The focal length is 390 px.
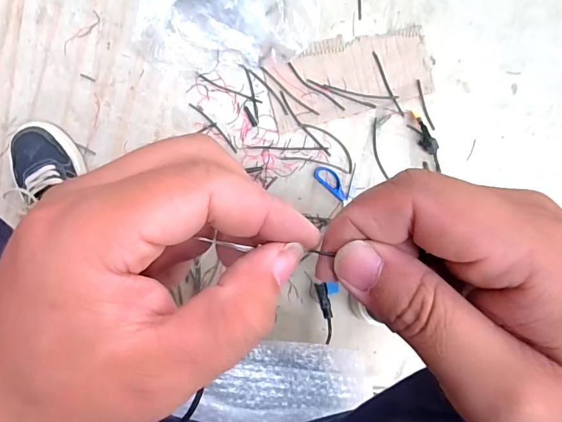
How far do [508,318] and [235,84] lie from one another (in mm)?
621

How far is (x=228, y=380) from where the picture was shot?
49.6 centimetres

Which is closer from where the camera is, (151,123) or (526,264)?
(526,264)

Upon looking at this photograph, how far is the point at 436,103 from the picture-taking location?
0.739 meters

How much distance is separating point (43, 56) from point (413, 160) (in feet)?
2.175

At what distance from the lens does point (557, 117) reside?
786 millimetres

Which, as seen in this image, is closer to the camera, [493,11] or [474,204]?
[474,204]

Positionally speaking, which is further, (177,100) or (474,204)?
(177,100)

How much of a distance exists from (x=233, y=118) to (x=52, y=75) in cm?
30.5

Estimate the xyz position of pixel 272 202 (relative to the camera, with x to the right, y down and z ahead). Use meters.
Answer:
(-0.003, -0.003, 0.123)

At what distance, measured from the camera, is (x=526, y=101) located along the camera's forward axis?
0.772m

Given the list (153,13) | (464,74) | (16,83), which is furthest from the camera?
(464,74)

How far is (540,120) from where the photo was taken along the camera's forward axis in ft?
2.561

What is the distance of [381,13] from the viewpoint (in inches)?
27.86

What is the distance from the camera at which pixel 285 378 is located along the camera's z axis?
20.39 inches

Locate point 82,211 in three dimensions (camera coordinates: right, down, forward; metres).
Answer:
(-0.051, 0.000, 0.099)

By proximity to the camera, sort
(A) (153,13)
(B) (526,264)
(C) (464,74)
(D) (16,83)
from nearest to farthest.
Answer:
(B) (526,264), (A) (153,13), (D) (16,83), (C) (464,74)

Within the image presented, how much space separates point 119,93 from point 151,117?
63 mm

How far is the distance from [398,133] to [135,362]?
2.276 feet

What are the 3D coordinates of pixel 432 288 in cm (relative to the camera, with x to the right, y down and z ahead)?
(4.5, 2.3, 12.3)

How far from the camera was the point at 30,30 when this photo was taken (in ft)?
1.987

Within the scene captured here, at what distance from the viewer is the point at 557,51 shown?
777 mm

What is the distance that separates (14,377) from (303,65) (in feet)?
2.180
